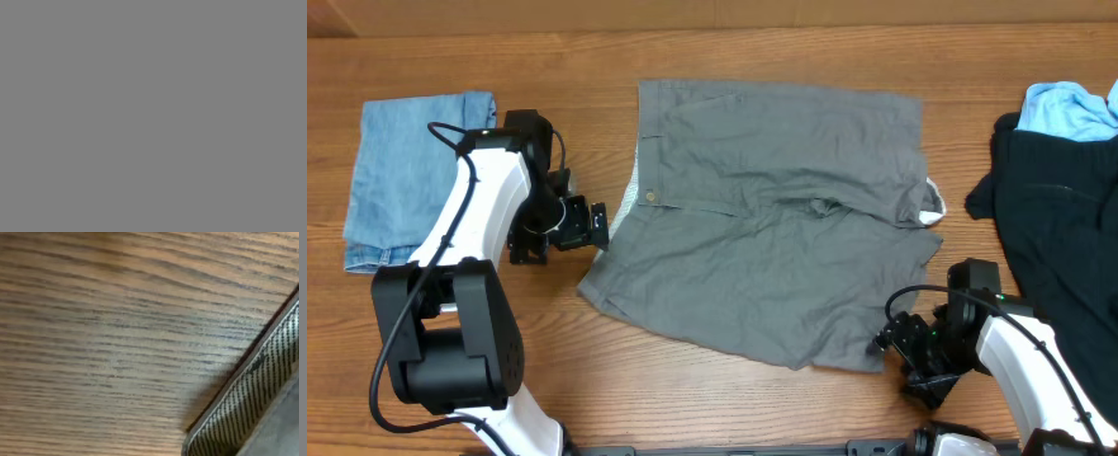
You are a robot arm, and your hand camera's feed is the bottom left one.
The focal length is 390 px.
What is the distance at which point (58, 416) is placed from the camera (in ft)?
0.547

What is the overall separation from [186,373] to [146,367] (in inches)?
0.59

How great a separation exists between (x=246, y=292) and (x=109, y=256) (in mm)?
45

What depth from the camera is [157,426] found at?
0.166 metres

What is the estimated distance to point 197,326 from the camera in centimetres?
13.8

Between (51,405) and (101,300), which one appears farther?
(51,405)

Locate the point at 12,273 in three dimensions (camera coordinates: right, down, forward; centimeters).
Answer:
(-4.1, -2.2, 13.5)

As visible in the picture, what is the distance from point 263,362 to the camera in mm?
139

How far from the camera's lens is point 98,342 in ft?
0.477

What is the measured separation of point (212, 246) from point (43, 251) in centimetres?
5.1

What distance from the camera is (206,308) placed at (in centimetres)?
13.4

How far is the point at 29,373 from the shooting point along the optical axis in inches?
6.14

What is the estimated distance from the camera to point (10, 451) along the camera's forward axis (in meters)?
0.180

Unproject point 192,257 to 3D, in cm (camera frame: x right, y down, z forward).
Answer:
(1.4, -2.7, 12.5)

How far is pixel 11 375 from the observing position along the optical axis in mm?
157

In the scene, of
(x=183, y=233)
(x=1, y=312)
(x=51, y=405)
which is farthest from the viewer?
(x=51, y=405)

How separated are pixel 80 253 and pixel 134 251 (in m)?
0.016

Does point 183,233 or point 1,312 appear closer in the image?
point 183,233

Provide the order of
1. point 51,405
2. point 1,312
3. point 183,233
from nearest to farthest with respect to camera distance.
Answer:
point 183,233
point 1,312
point 51,405

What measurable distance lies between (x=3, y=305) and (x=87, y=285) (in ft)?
0.095

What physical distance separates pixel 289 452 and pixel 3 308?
0.113m

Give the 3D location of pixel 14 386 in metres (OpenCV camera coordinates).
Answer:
(-0.049, 0.016, 0.160)
